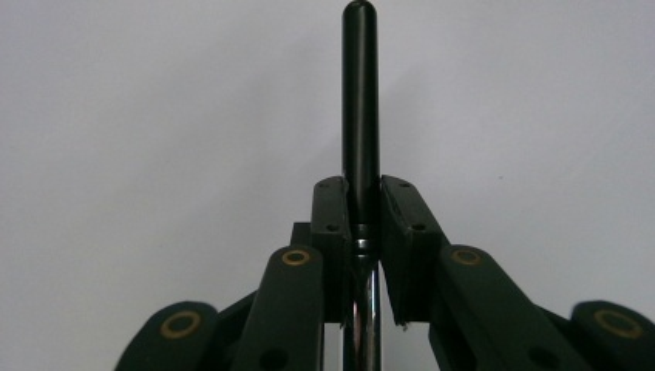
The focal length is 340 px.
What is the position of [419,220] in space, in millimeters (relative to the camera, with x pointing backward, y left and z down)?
(-77, -21, 8)

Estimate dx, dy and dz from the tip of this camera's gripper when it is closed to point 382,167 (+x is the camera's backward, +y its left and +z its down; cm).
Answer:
(-4.8, -1.7, -1.6)

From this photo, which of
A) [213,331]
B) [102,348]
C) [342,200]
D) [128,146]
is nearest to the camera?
[213,331]

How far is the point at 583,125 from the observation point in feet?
0.54

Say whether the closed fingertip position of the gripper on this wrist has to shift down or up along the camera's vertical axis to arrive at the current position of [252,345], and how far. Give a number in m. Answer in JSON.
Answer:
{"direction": "down", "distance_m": 0.016}

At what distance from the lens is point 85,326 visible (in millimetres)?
146

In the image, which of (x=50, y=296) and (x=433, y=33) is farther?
(x=433, y=33)

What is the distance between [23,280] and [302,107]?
15.2 cm

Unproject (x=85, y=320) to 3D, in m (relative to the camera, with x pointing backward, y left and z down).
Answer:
(-0.147, 0.107, 0.060)

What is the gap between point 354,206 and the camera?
9.2 centimetres

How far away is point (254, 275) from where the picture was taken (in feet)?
0.49

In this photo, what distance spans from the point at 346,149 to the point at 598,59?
167 millimetres

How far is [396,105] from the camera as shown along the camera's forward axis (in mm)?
170

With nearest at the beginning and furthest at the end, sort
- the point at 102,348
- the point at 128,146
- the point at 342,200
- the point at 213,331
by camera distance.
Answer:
the point at 213,331, the point at 342,200, the point at 102,348, the point at 128,146

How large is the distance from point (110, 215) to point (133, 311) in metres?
0.05

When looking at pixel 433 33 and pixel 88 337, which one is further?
pixel 433 33

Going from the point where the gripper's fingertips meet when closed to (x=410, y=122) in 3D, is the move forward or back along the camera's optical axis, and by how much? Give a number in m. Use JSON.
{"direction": "forward", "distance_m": 0.054}

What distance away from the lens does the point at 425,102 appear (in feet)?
0.56

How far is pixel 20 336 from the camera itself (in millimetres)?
146

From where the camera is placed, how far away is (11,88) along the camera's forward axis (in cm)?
17.8

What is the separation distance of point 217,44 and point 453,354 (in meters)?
0.18

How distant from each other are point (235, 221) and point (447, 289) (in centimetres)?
11.3

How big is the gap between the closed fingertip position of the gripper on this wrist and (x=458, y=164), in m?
0.07

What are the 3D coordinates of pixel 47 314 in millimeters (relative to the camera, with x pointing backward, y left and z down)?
(-148, 125, 57)

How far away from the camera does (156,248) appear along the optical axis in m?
0.15

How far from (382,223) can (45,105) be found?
0.19 meters

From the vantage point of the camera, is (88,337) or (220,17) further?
(220,17)
